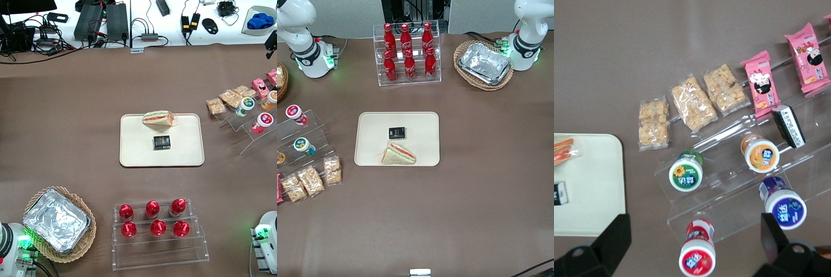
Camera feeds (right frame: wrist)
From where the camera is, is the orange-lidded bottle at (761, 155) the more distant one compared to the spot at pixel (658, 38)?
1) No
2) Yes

1)

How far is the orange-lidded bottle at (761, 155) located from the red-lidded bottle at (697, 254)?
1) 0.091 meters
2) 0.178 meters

2)

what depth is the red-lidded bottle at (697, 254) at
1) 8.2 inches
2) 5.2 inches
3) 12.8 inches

3)

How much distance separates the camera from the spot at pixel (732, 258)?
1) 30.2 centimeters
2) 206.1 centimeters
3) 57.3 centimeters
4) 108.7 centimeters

3)

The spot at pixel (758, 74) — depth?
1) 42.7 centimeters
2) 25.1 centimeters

1)

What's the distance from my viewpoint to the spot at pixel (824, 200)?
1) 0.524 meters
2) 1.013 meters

1)

